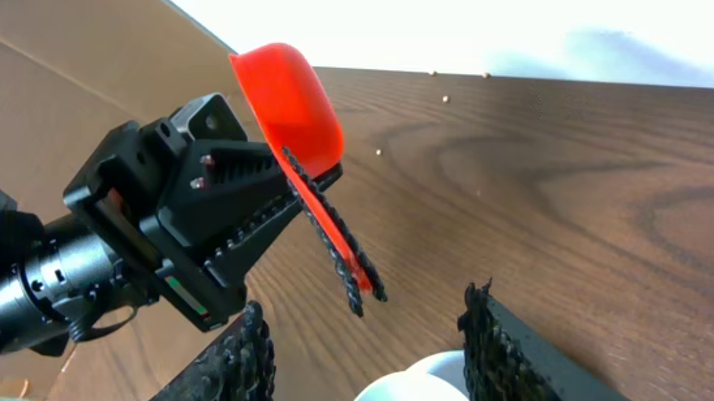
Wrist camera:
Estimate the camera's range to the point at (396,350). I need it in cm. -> 38.0
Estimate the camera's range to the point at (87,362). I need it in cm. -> 79.0
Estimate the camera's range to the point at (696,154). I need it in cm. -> 29.3
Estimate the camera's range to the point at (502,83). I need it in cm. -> 43.0
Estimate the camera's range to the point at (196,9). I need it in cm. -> 76.8
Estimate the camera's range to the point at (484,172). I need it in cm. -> 40.1
